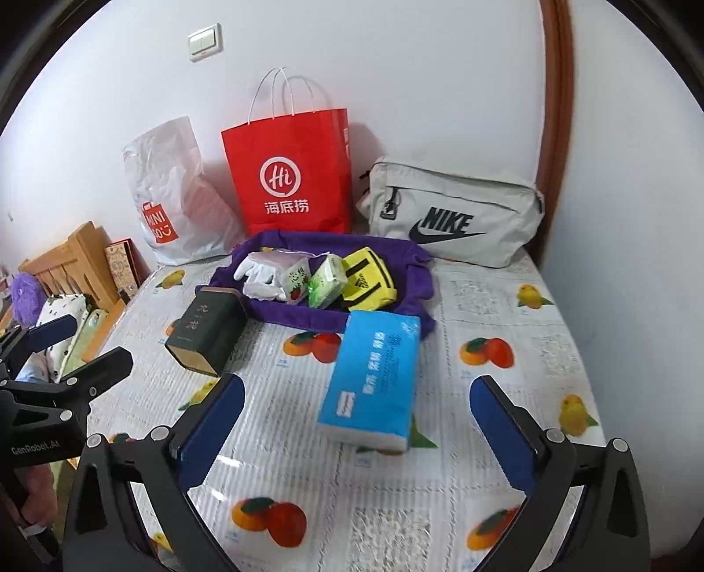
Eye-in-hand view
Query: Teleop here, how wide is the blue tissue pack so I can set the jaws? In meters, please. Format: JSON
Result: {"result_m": 0.084}
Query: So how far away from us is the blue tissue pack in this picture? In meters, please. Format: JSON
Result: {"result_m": 0.242}
